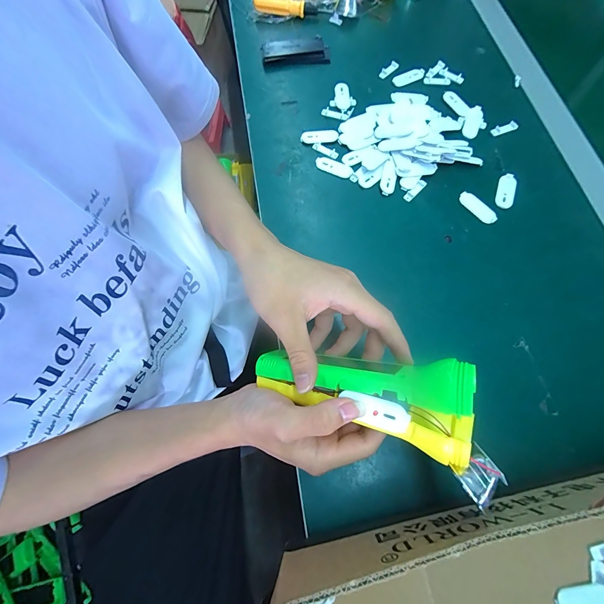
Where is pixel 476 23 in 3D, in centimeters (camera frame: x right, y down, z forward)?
(29.0, -46.3, 50.4)

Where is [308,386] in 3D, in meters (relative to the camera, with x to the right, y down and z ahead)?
(0.004, 0.059, 0.212)

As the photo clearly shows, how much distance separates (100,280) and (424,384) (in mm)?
237

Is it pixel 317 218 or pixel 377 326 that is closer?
pixel 377 326

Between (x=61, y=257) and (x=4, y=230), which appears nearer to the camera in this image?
(x=4, y=230)

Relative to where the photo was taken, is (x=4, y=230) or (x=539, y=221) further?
(x=539, y=221)

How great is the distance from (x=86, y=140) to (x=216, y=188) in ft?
0.357

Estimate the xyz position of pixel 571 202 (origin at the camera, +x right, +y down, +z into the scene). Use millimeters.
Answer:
(331, -123, 373)

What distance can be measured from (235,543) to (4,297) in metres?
0.394

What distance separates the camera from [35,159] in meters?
0.164

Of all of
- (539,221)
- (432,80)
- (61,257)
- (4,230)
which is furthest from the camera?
(432,80)

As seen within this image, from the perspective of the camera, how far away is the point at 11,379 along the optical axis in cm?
20.2

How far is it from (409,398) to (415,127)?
365 mm

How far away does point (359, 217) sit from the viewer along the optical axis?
1.235 ft

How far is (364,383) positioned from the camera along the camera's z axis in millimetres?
208

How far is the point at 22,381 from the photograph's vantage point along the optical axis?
0.209m

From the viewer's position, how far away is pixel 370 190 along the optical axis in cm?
38.3

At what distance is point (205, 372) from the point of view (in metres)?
0.386

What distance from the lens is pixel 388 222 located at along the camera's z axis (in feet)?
1.211

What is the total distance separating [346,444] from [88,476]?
0.216m

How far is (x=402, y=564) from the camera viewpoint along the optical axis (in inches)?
6.96

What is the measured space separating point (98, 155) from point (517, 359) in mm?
399

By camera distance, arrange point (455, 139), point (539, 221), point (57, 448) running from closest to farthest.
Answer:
point (57, 448) → point (539, 221) → point (455, 139)
